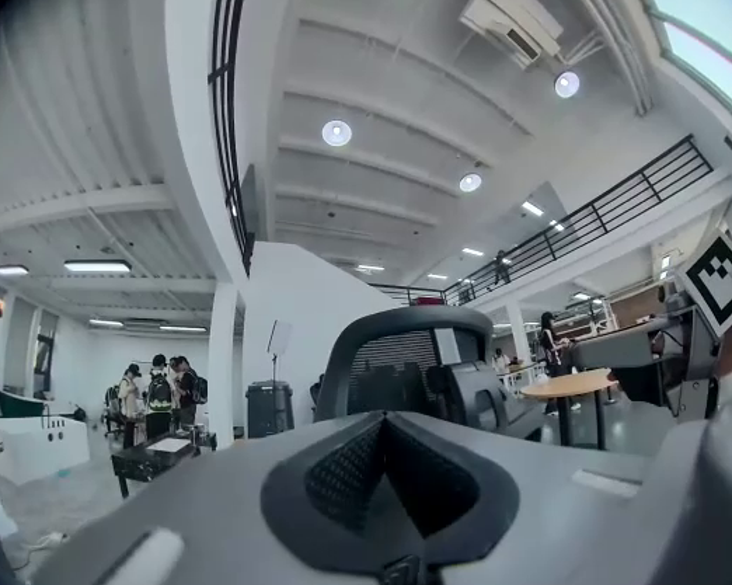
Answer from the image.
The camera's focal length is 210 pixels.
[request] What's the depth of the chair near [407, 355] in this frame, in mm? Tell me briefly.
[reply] The chair near [407, 355] has a depth from the camera of 262mm.
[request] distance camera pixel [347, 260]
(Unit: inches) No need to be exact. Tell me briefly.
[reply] Pixel [347, 260] appears at a camera distance of 365in.
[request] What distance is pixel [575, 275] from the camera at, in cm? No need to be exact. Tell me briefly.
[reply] The camera is separated from pixel [575, 275] by 318cm.
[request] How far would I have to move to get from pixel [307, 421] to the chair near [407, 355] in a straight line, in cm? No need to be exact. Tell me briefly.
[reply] The Euclidean distance from pixel [307, 421] to the chair near [407, 355] measures 354cm.
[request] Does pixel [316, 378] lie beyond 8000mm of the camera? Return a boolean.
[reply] false
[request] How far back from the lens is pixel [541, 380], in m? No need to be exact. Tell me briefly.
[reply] Seen from the camera, pixel [541, 380] lies at a depth of 1.64m.
